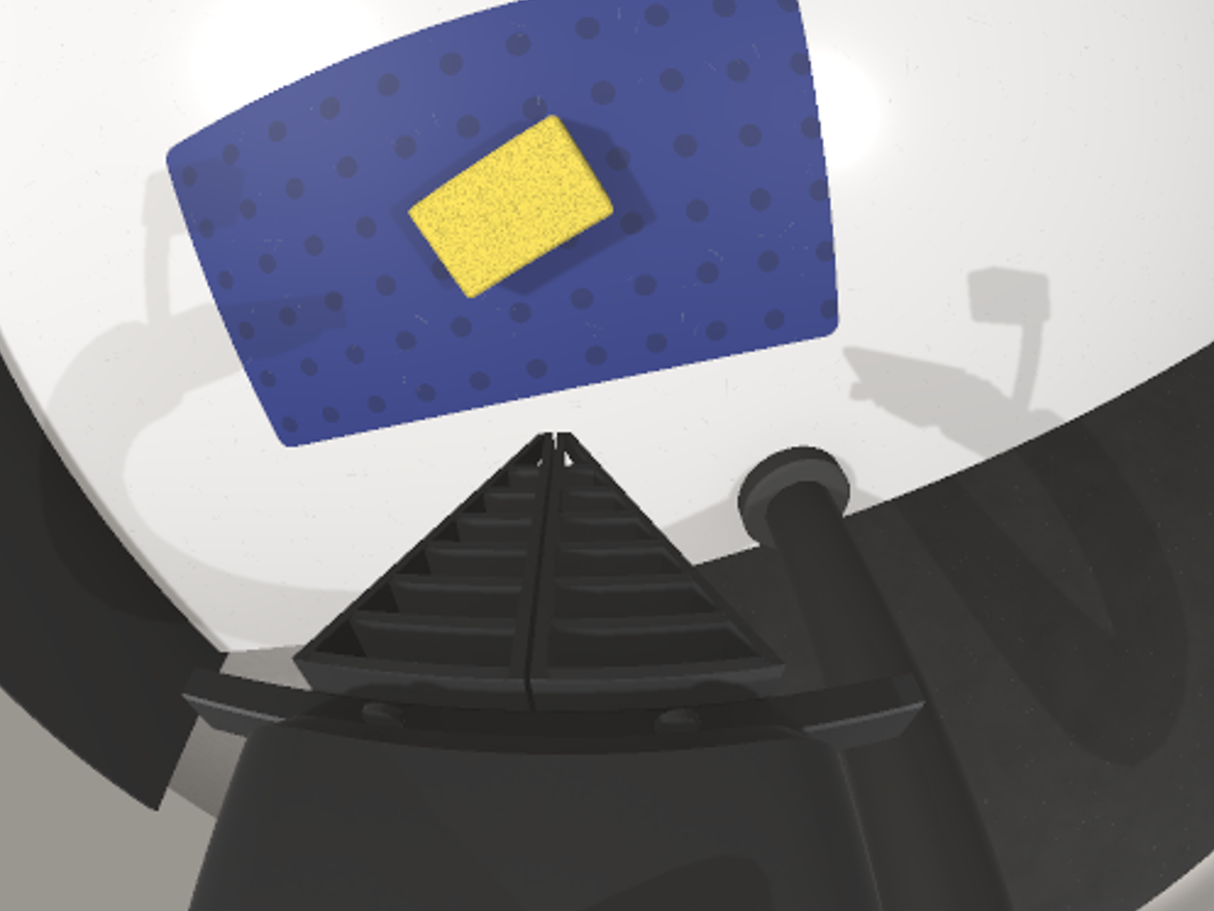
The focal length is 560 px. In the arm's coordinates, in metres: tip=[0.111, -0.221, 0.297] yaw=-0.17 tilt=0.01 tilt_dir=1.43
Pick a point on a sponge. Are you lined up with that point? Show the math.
Sponge: at (511, 206)
Spot straight below the gripper: (573, 233)
Gap right in the image ≈ -0.032 m
Gap up in the image ≈ 0.024 m
Image right, in the arm's axes = (cos(yaw), sin(yaw)) = (cos(-0.17), sin(-0.17)) = (0.986, -0.169)
Image up, in the arm's axes = (-sin(yaw), cos(yaw)) = (0.169, 0.986)
Move = gap right × image right + gap up × image up = -0.032 × (0.986, -0.169) + 0.024 × (0.169, 0.986) = (-0.027, 0.029) m
Goal = tip + move = (0.111, -0.221) + (-0.027, 0.029) = (0.084, -0.192) m
Length of the move = √((-0.027)² + 0.029²) = 0.040 m
Lined up (within 0.02 m)? 0.040 ≥ 0.02, so no
